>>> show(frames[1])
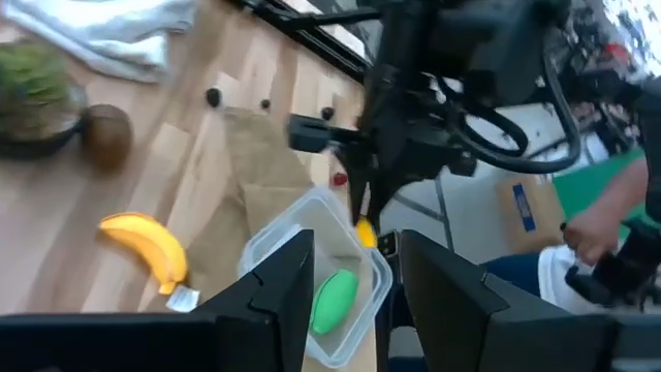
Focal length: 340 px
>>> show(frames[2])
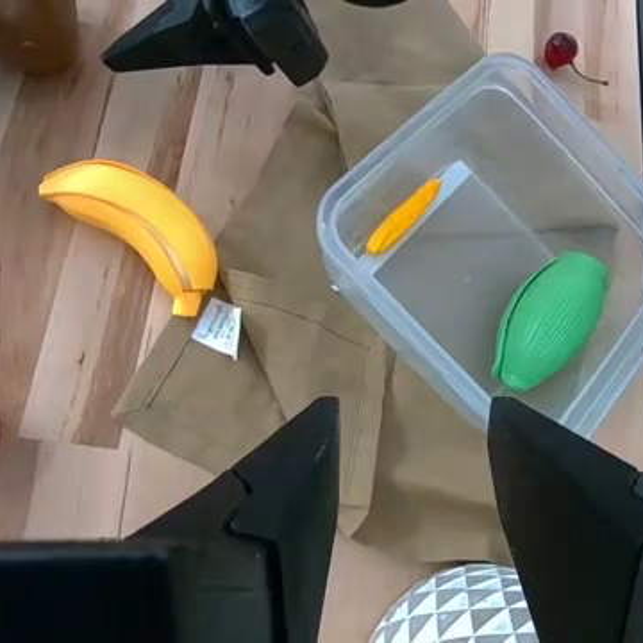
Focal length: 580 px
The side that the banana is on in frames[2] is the left.
